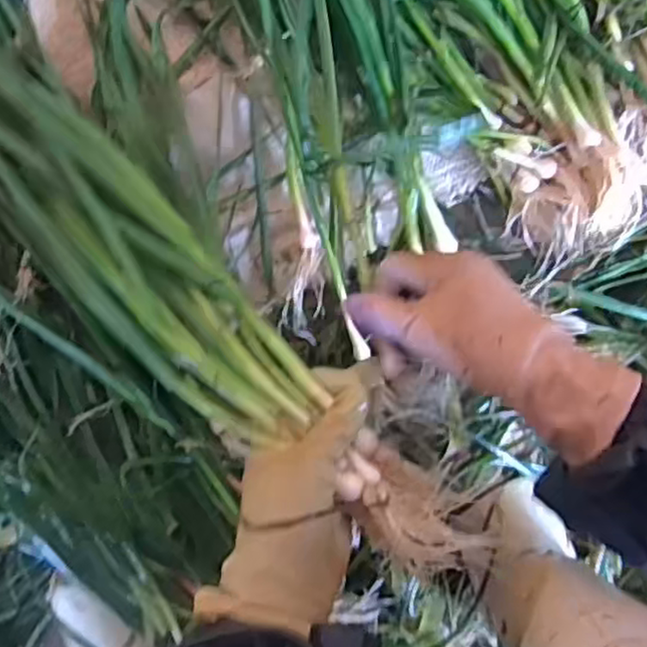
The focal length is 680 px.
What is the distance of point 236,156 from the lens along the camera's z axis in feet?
1.907

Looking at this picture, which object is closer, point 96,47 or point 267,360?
point 267,360

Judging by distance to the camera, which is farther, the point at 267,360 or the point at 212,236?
the point at 212,236

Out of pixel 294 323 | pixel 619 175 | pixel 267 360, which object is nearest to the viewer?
pixel 267 360

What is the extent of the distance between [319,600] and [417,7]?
44.9 cm

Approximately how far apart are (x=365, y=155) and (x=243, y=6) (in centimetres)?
16.8

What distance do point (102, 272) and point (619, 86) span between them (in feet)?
1.352

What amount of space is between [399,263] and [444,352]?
0.073 m

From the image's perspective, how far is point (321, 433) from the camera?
0.415 m

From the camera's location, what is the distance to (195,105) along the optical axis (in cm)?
58.1

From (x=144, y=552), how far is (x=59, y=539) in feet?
0.211

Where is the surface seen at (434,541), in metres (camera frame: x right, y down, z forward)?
(0.066, 0.129, 0.437)

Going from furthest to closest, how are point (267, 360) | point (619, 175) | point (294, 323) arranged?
point (294, 323) > point (619, 175) > point (267, 360)

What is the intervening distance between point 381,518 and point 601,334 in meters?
0.258

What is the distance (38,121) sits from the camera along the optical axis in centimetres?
47.7

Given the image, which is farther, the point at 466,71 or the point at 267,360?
the point at 466,71

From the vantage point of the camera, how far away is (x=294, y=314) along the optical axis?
58.1cm

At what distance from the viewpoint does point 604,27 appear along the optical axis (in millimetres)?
512

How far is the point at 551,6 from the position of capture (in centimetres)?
51.7

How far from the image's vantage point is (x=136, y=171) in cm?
48.5

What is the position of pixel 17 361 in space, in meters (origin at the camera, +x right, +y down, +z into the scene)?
(-0.240, 0.028, 0.531)

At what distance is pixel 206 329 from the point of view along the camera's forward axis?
0.455 m

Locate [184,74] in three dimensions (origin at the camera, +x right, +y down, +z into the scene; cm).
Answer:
(-12.3, -21.9, 57.0)
